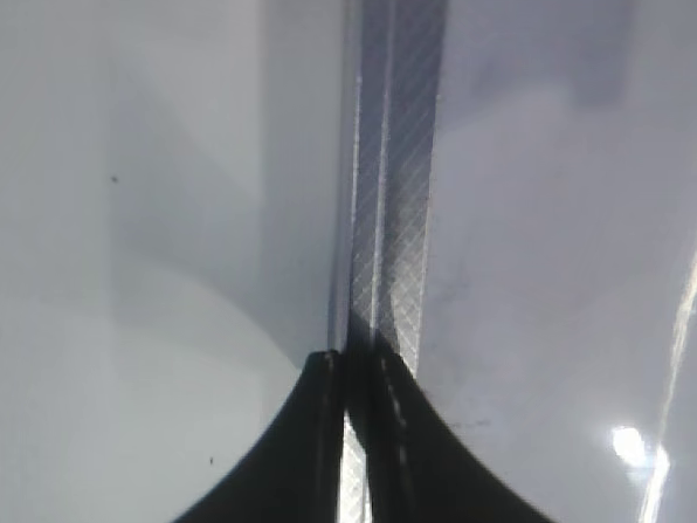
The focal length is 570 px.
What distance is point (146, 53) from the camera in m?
0.100

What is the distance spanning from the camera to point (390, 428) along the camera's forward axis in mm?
88

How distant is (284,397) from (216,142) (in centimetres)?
5.8

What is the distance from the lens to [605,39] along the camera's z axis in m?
0.097

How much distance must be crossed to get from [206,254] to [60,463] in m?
0.058

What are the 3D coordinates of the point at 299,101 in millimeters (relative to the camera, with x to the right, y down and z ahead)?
(-9, -29, 104)

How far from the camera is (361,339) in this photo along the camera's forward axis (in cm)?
12.0

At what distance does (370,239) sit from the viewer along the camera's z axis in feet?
0.364

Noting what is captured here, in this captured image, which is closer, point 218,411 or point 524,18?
point 524,18

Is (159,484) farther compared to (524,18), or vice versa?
(159,484)

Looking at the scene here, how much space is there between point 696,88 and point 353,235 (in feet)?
0.218

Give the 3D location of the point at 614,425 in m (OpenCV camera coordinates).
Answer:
(0.057, 0.035, 0.127)

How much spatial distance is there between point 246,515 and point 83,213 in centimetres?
6.8

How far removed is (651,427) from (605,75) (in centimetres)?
7.8

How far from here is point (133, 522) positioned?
0.430ft

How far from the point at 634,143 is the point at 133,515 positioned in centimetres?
12.8

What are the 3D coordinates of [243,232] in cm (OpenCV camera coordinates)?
(-2.1, -0.6, 11.3)

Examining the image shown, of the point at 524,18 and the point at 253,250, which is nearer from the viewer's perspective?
the point at 524,18

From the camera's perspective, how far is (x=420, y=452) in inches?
3.22

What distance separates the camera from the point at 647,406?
0.125m

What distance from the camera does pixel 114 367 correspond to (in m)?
0.121
